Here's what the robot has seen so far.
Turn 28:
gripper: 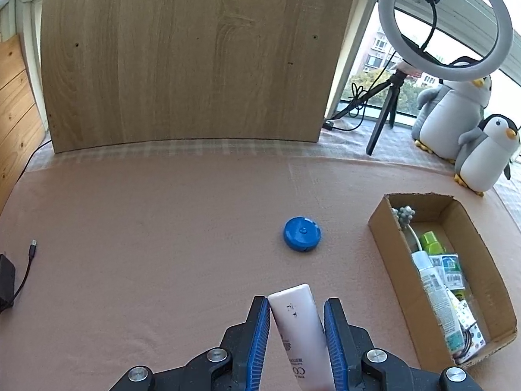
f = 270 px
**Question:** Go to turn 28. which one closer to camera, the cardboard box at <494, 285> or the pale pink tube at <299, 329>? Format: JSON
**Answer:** {"answer": "pale pink tube"}

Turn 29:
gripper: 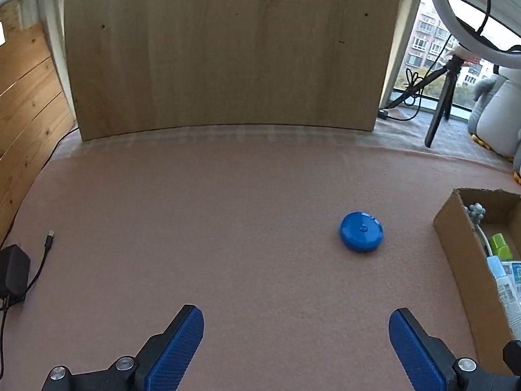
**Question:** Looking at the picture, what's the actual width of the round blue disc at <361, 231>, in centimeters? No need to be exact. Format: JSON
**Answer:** {"answer_cm": 5}

